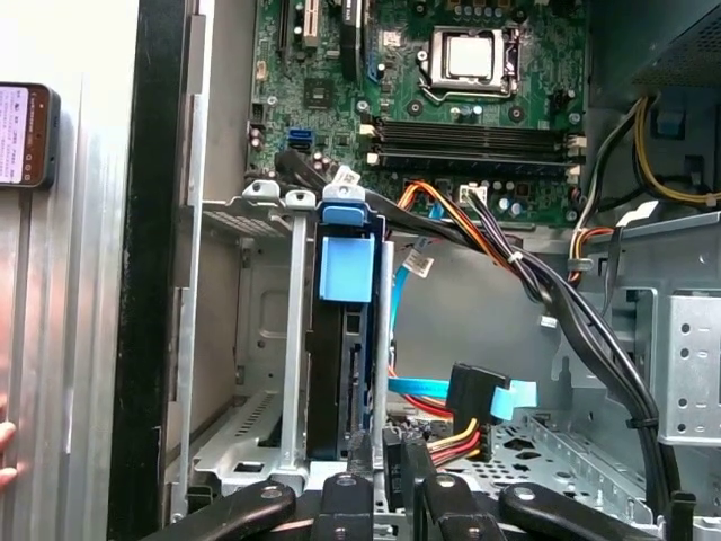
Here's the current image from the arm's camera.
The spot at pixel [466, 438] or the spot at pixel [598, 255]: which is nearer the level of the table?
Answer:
spot at pixel [598, 255]
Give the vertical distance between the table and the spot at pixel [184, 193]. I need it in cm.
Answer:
16.6
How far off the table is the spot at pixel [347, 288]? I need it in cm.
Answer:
15.4
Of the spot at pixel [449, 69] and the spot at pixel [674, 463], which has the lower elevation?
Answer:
spot at pixel [449, 69]
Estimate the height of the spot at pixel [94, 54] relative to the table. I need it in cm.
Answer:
0.0
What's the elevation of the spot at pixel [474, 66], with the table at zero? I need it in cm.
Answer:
1.6
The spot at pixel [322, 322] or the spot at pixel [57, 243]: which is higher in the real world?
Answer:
spot at pixel [322, 322]
